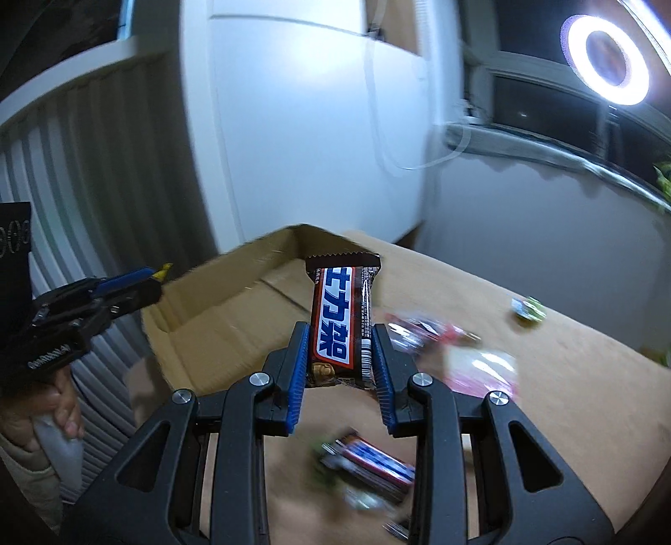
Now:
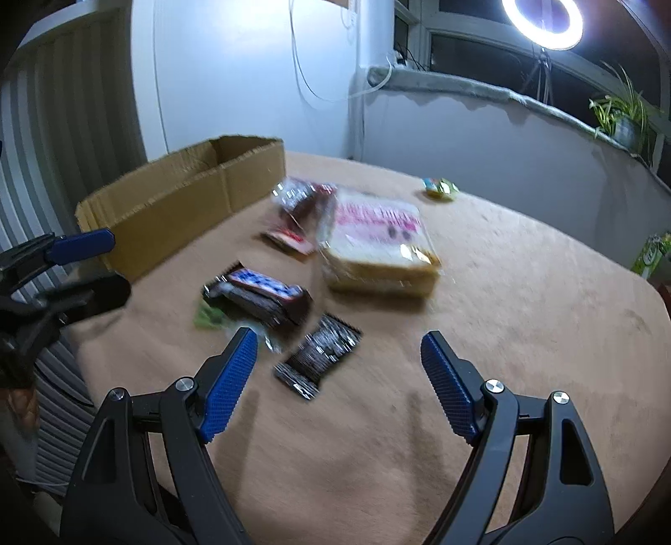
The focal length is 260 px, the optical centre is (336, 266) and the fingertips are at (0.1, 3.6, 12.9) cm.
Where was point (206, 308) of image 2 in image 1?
[320, 471]
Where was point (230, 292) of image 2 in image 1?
[354, 472]
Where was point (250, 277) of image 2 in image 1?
[367, 453]
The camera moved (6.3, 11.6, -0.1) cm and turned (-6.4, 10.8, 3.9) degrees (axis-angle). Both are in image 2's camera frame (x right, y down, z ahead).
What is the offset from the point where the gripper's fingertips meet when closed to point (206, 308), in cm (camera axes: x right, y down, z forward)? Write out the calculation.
In image 1: (320, 471)
Lens distortion: too large to triangulate
Estimated depth ≈ 17.4 cm
Right of the camera ≈ -9.7 cm
Down from the camera ≈ 3.2 cm
Offset = (right, down, depth) - fingertips = (-9.7, 3.2, 17.4) - (0.1, 3.6, 12.9) = (-9.8, -0.4, 4.5) cm
If I closed now, would that point be between the fingertips? no
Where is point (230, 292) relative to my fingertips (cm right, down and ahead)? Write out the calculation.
In image 1: (354, 472)
Lens distortion: too large to triangulate
Estimated depth ≈ 16.6 cm
Right of the camera ≈ -7.2 cm
Down from the camera ≈ 1.8 cm
Offset = (right, down, depth) - fingertips = (-7.2, 1.8, 16.6) - (0.1, 3.6, 12.9) = (-7.3, -1.8, 3.7) cm
If I closed now, would that point be between the fingertips? no
